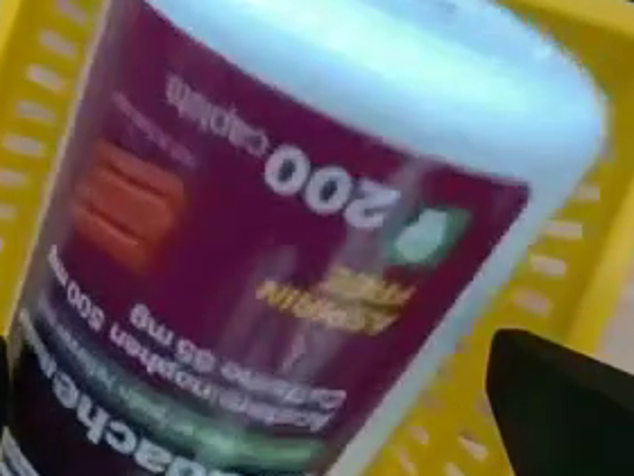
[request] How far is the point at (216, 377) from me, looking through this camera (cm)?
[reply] 8.5 cm.
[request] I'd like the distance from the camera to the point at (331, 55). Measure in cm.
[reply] 7.4 cm.
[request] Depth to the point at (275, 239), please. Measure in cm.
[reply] 7.9 cm.
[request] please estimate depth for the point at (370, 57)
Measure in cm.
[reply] 7.5 cm.
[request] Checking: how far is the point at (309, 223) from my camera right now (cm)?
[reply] 7.9 cm.
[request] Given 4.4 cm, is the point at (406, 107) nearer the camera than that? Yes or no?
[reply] No.
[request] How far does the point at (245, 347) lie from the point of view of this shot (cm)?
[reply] 8.4 cm.
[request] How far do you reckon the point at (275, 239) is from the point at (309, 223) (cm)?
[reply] 0.4 cm.
